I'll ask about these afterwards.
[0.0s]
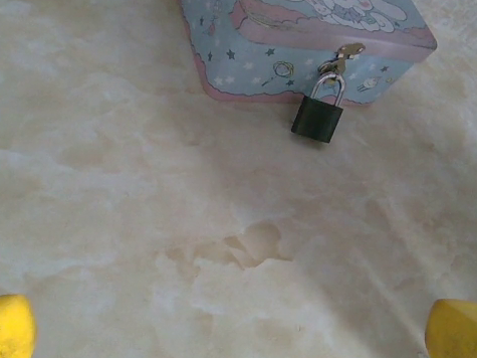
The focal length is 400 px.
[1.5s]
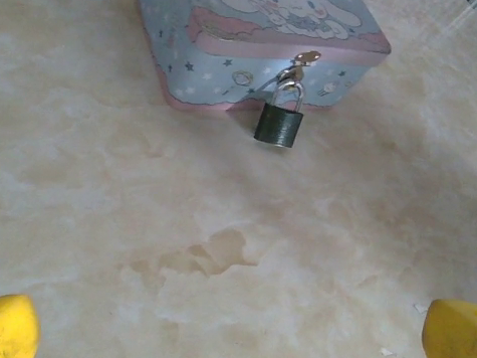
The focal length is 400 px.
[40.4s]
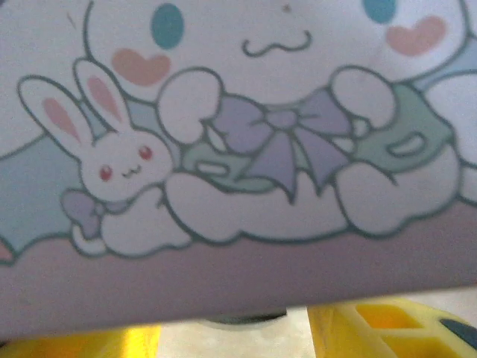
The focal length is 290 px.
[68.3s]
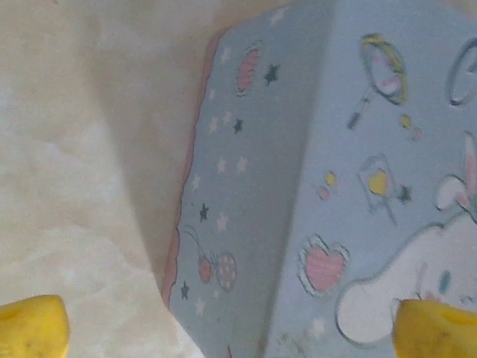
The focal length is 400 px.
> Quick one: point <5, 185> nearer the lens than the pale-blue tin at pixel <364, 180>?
no
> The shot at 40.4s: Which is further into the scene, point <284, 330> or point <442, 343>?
point <284, 330>
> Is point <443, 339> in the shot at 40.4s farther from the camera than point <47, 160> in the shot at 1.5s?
no
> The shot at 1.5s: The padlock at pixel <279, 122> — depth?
11.6 in
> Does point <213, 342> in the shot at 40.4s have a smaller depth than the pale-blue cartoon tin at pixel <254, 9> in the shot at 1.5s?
yes
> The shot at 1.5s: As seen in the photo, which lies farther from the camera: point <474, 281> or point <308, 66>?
point <474, 281>
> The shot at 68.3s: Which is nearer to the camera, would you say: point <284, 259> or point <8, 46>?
point <284, 259>
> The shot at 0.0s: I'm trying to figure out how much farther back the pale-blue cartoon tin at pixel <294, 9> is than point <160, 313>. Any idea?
1.9 in
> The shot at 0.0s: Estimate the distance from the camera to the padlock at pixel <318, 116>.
11.4 in
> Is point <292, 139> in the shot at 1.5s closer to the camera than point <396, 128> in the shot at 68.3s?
no
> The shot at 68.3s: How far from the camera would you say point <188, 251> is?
5.8 in
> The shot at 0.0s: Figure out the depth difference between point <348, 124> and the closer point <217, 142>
2.6 in
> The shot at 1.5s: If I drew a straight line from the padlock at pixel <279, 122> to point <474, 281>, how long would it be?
8.5 in
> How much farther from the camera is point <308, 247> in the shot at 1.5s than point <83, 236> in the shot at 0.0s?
3.0 in
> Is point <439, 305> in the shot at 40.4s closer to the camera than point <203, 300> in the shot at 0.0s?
yes
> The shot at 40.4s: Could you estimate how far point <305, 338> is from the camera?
4.3 in
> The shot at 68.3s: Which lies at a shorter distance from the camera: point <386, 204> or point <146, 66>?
point <386, 204>
